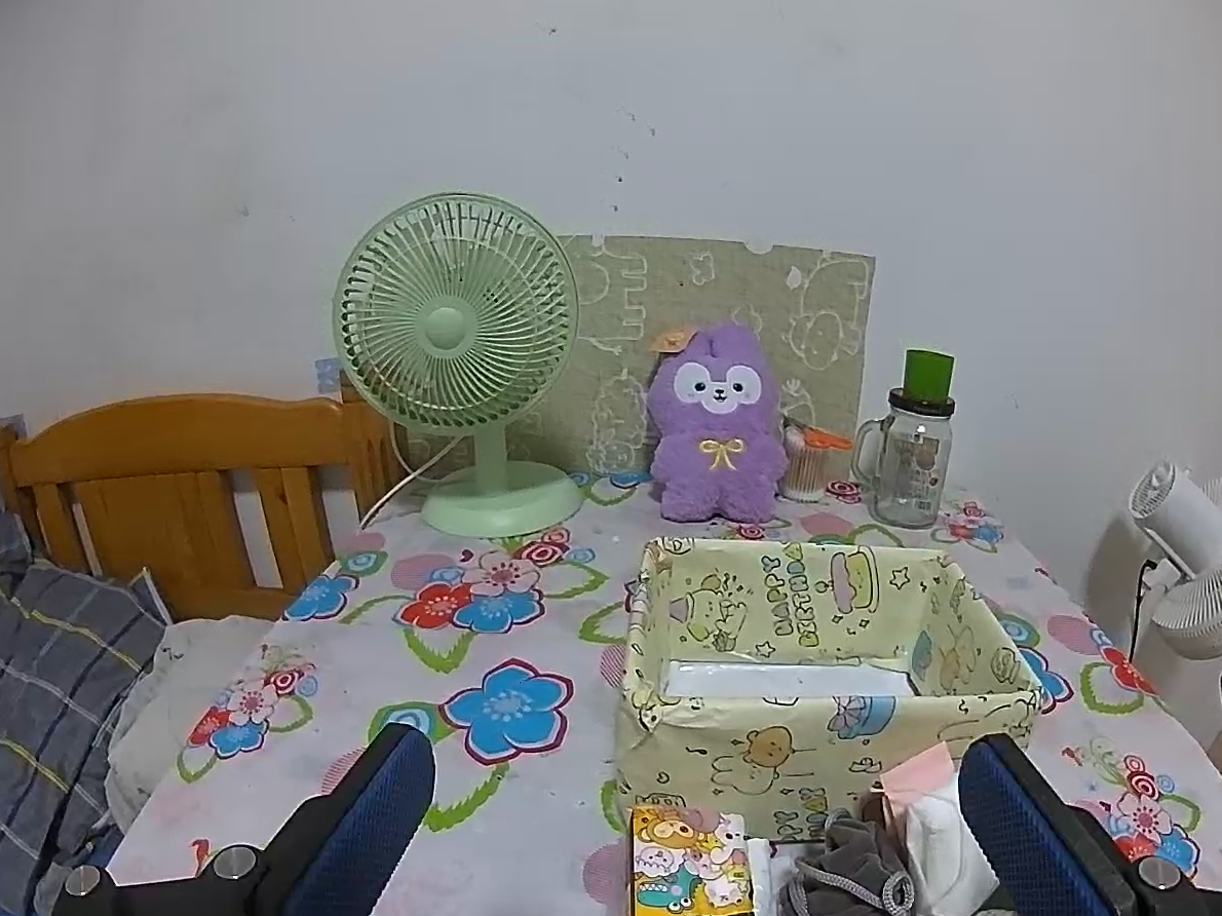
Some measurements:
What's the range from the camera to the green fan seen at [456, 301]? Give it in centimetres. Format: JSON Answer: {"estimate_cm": 45.1}
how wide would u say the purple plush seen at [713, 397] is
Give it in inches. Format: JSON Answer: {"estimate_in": 4.9}
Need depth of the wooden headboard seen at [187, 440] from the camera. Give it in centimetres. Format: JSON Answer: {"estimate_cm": 66.1}
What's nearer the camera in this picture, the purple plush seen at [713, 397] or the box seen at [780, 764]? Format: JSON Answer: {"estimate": "box"}
